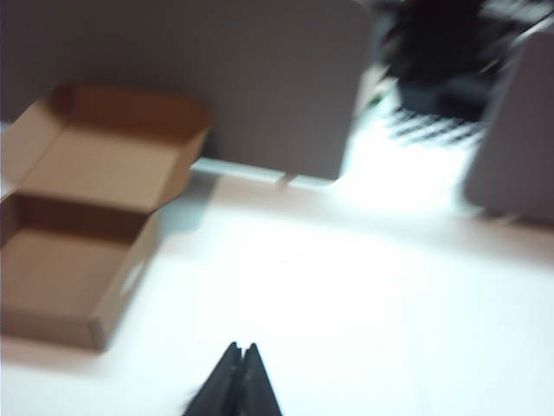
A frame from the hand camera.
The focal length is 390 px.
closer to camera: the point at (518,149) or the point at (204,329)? The point at (204,329)
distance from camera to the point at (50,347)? ~0.433 meters
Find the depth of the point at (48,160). ~0.598 meters
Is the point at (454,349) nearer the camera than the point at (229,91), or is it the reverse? The point at (454,349)
